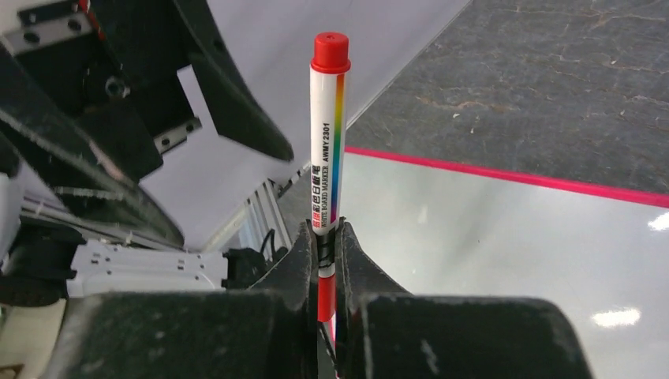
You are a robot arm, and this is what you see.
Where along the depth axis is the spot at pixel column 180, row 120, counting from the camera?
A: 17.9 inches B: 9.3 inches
B
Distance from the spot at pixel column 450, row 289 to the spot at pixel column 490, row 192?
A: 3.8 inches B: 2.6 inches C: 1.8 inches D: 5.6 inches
A
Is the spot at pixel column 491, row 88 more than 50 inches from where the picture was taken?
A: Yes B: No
B
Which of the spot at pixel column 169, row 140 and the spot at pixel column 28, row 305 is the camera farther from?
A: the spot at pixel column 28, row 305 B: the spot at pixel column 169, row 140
A
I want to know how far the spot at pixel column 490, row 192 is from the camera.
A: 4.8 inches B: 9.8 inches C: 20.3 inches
B
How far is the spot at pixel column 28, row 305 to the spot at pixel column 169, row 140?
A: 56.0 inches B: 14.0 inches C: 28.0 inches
B
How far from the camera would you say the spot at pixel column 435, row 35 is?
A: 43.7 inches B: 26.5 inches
B
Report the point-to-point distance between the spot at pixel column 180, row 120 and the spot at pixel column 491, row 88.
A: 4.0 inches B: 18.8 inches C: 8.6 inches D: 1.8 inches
B
